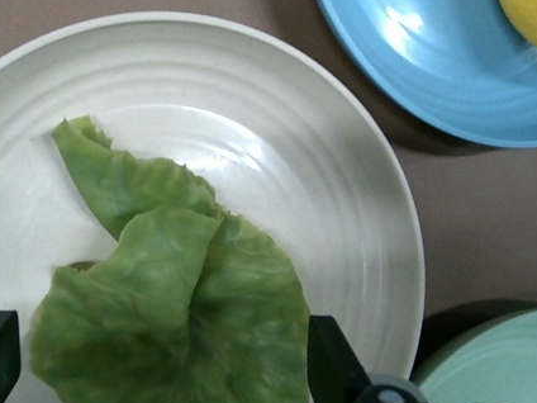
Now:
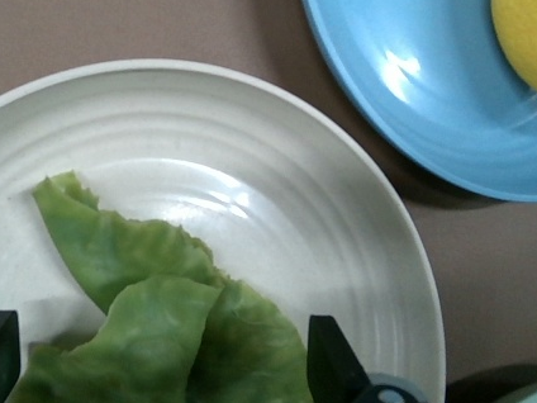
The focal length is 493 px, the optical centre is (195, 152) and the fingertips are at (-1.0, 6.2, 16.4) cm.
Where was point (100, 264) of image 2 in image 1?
[113, 197]
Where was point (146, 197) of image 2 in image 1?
[154, 139]
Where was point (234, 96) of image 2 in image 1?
[236, 47]
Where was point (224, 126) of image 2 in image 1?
[227, 75]
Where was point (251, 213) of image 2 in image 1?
[251, 156]
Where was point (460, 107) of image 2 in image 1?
[456, 58]
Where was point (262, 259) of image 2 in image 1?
[261, 198]
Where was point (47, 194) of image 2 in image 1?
[65, 135]
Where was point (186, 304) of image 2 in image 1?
[189, 232]
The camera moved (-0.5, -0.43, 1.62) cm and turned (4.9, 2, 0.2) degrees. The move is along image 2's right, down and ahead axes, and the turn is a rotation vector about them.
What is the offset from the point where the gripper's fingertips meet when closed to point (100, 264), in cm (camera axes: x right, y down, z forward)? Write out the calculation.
Same point in image 1: (113, 197)
Lens distortion: small
Without the rotation = (113, 197) rotated by (-4.9, -2, -0.2) degrees = (94, 241)
Disparity in y = 241 − 264 = -23 px
Pixels from centre = 241 − 152 = 89 px
Depth = (focal length × move down − pixels from centre × move ahead) ÷ disparity = (493 × (-0.43) − 89 × 1.62) ÷ (-23) = (-211.99 − 144.18) ÷ (-23) = -356.17 ÷ (-23) = 15.5 cm
Right of the camera = (x − centre x) × depth ÷ focal length = (100 − 195) × 15.5 ÷ 493 = -3.0 cm
Down from the camera = (y − centre y) × depth ÷ focal length = (264 − 152) × 15.5 ÷ 493 = 3.5 cm
Offset = (right, down, depth) − fingertips = (-3.0, 3.5, 15.5) − (-1.0, 6.2, 16.4) = (-2.0, -2.7, -0.9) cm
If I closed now, would that point be between the fingertips? no
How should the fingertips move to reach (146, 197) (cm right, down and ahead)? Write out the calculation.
Same point in image 1: (154, 139)
Lens distortion: small
Without the rotation = (154, 139) rotated by (-4.9, -2, -0.2) degrees = (137, 181)
Disparity in y = 181 − 197 = -16 px
Pixels from centre = 181 − 152 = 29 px
Depth = (focal length × move down − pixels from centre × move ahead) ÷ disparity = (493 × (-0.43) − 29 × 1.62) ÷ (-16) = (-211.99 − 46.98) ÷ (-16) = -258.97 ÷ (-16) = 16.2 cm
Right of the camera = (x − centre x) × depth ÷ focal length = (146 − 195) × 16.2 ÷ 493 = -1.6 cm
Down from the camera = (y − centre y) × depth ÷ focal length = (197 − 152) × 16.2 ÷ 493 = 1.5 cm
Offset = (right, down, depth) − fingertips = (-1.6, 1.5, 16.2) − (-1.0, 6.2, 16.4) = (-0.6, -4.7, -0.2) cm
If I closed now, would that point be between the fingertips? no
